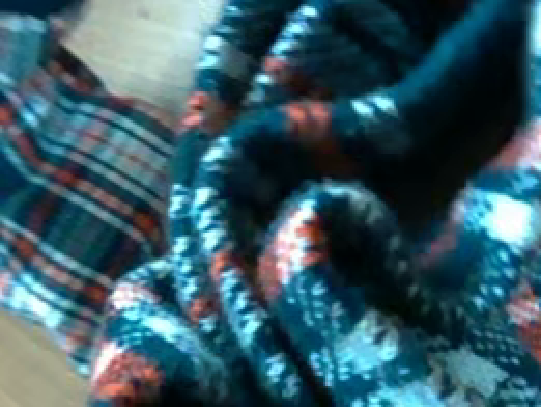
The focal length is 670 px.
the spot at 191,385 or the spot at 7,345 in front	The spot at 191,385
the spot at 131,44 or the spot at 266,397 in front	The spot at 266,397
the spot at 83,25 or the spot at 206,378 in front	The spot at 206,378
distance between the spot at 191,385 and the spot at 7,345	30.6 centimeters
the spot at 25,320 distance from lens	33.9 centimeters
